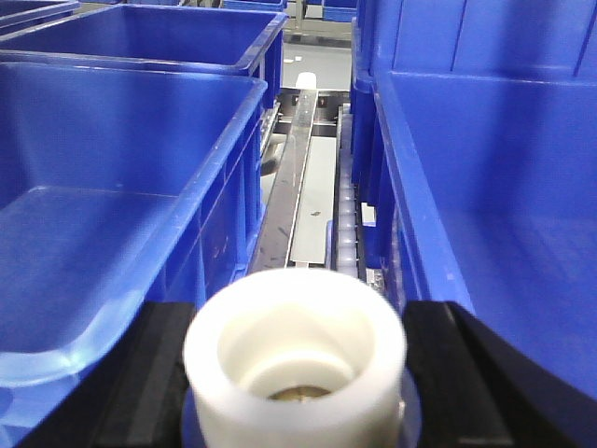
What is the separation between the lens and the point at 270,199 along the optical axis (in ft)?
1.983

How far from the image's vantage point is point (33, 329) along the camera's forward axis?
420 millimetres

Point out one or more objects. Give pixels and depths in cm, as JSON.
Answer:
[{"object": "flat metal strip", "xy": [290, 182], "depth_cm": 64.7}]

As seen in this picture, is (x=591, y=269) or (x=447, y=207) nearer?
(x=591, y=269)

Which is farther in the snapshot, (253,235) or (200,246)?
(253,235)

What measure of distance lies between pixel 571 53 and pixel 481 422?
566 mm

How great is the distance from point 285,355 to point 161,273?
139 mm

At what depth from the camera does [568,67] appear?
1.728ft

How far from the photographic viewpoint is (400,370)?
0.088 m

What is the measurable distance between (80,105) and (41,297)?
239 mm

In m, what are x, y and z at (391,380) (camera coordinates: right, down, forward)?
(0.018, 0.032, 0.086)

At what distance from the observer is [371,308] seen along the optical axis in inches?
3.94

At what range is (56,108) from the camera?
569 millimetres

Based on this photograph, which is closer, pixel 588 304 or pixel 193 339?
pixel 193 339

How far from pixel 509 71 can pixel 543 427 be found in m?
0.553

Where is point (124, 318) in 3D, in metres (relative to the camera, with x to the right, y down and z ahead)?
(-0.071, 0.046, 0.194)

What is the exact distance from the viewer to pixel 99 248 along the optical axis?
521 mm

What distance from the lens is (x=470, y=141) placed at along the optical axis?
22.05 inches
